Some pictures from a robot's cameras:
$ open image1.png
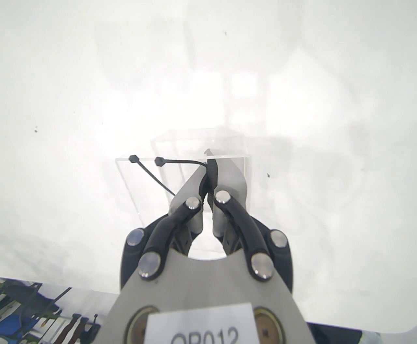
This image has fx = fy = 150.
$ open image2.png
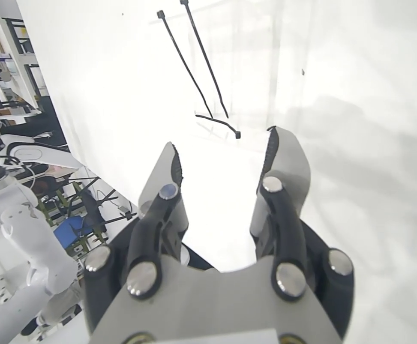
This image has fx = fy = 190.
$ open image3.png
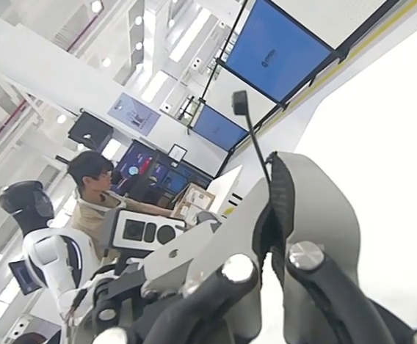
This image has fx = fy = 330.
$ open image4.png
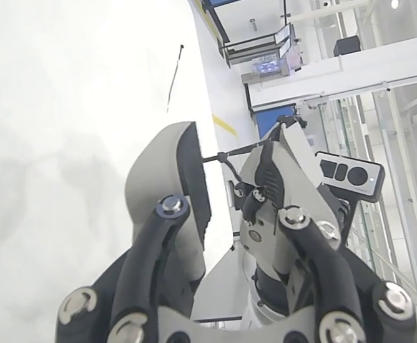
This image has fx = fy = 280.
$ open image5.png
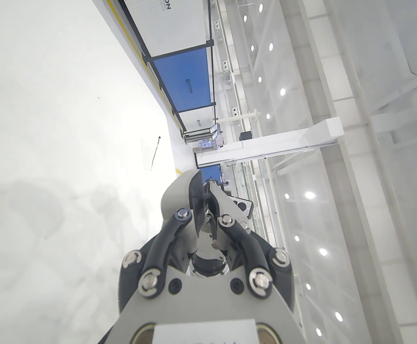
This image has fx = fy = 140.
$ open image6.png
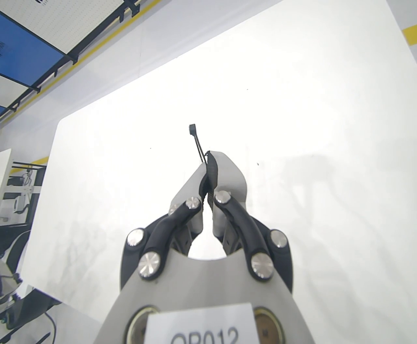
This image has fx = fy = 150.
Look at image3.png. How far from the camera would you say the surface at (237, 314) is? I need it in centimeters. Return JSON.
{"answer_cm": 8.2}
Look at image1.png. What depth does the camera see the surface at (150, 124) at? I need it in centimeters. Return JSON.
{"answer_cm": 12.5}
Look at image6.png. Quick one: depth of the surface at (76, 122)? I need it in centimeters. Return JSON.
{"answer_cm": 49.5}
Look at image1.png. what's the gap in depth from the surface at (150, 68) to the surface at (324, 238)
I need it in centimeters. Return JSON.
{"answer_cm": 4.8}
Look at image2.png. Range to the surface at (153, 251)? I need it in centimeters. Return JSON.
{"answer_cm": 7.3}
